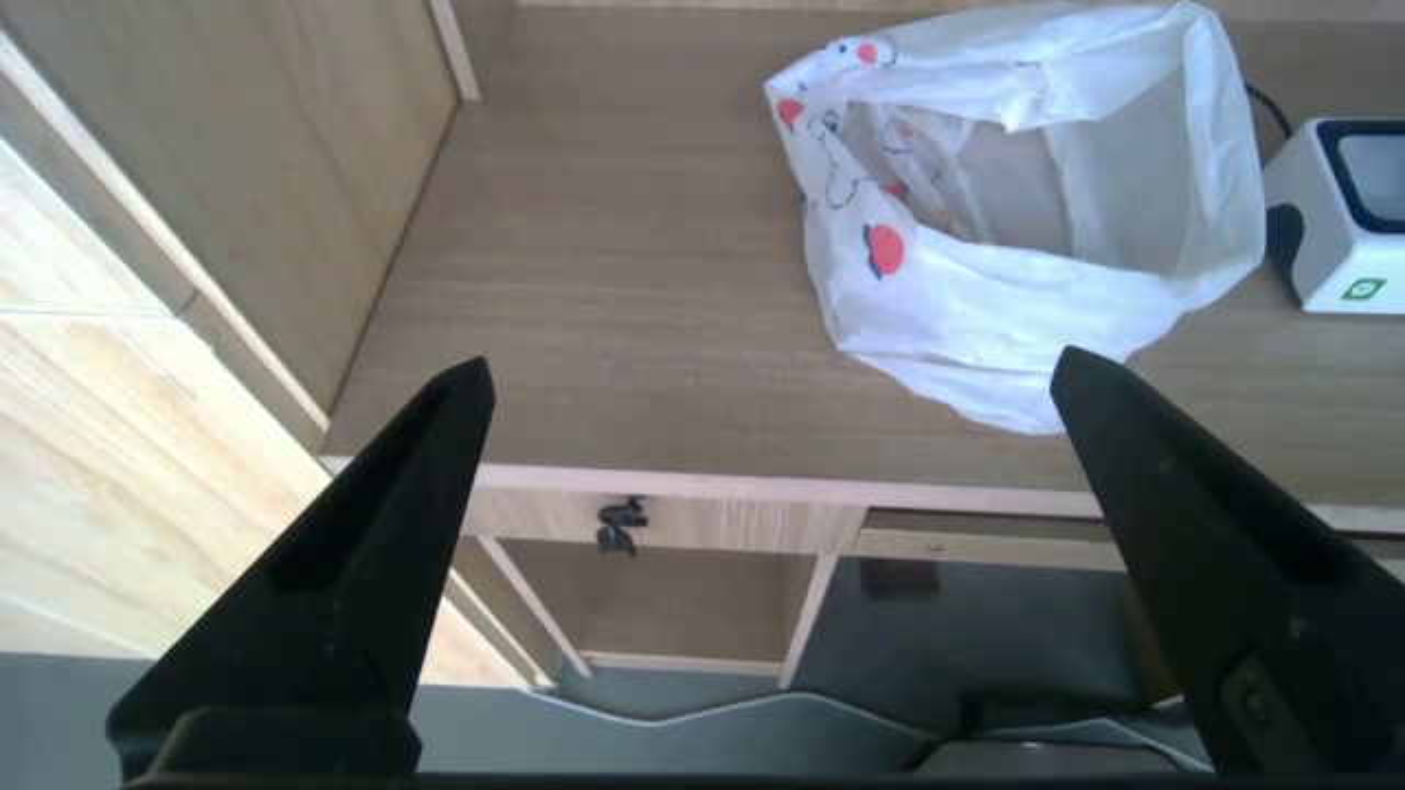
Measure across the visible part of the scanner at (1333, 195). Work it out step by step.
Actual size ≈ 12.0 cm
Edges: (1333, 119), (1333, 310)
Size in the image = 310 - 119 = 191 px
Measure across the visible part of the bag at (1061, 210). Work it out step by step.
Actual size ≈ 26.6 cm
Edges: (805, 267), (1258, 168)
Size in the image = sqrt((1258 - 805)^2 + (267 - 168)^2) = 464 px
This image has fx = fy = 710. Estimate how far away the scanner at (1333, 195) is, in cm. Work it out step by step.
Depth = focal length * actual size / size in the image = 710 * 12.0 / 191 = 44.6 cm
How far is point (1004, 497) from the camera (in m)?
0.398
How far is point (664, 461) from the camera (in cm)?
39.7
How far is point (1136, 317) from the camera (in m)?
0.357
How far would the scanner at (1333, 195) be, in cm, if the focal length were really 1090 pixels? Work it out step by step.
Depth = focal length * actual size / size in the image = 1090 * 12.0 / 191 = 68.5 cm
